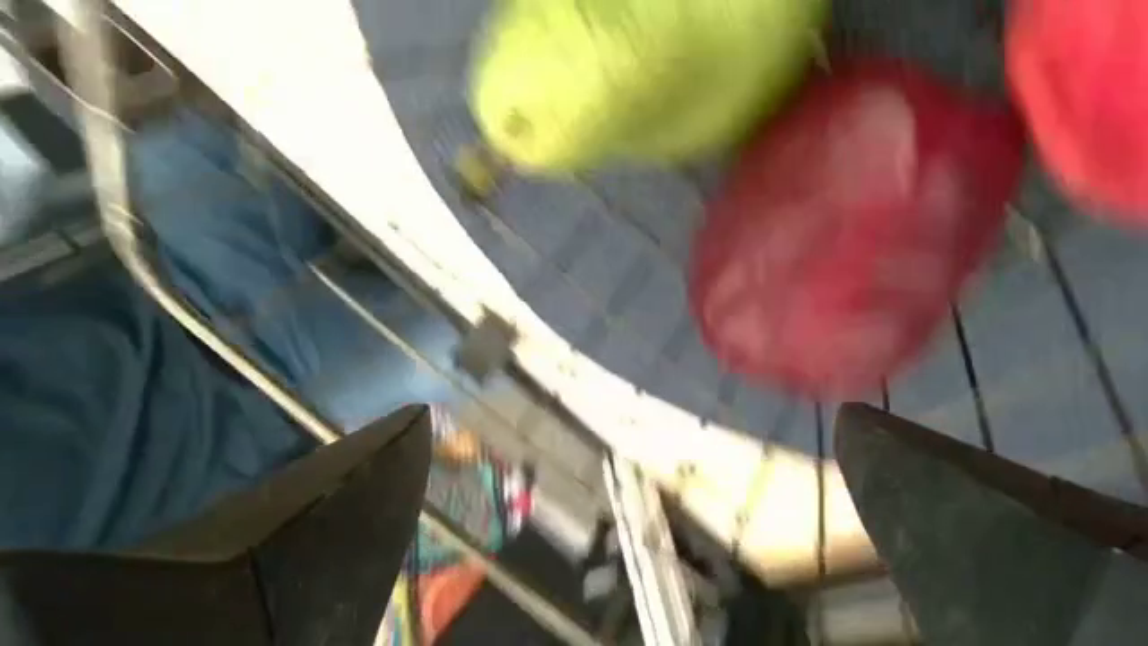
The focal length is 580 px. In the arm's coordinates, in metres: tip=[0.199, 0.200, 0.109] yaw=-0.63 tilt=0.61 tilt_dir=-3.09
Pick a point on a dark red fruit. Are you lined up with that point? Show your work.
Dark red fruit: pixel (852, 214)
Spot straight below the gripper: (722, 272)
Offset right in the picture ~ 0.025 m
Offset up in the picture ~ 0.022 m
Picture right, in the arm's axes = (cos(yaw), sin(yaw)) = (cos(-0.63), sin(-0.63)) = (0.808, -0.589)
Picture up, in the arm's axes = (-sin(yaw), cos(yaw)) = (0.589, 0.808)
Move = offset right * picture right + offset up * picture up = 0.025 * (0.808, -0.589) + 0.022 * (0.589, 0.808) = (0.033, 0.003) m
Goal = tip + move = (0.199, 0.200) + (0.033, 0.003) = (0.232, 0.203) m
Length of the move = sqrt(0.033**2 + 0.003**2) = 0.033 m
Lined up (within 0.02 m)? 0.033 >= 0.02, so no
